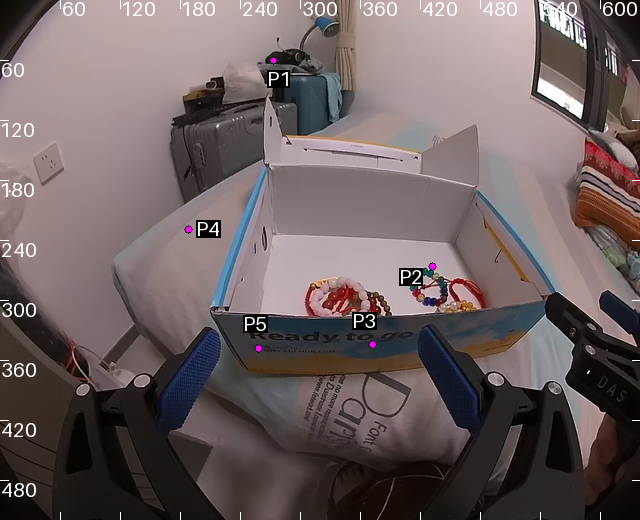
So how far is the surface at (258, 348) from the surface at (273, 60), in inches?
Looks like 44.9 inches.

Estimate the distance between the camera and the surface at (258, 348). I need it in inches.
Estimated at 7.5 inches.

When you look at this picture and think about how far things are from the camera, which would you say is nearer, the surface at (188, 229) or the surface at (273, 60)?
Closer: the surface at (188, 229)

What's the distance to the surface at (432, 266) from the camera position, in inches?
Maybe 14.1 inches.

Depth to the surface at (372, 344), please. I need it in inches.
7.4 inches from the camera.

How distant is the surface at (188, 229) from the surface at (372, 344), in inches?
The distance is about 14.4 inches.

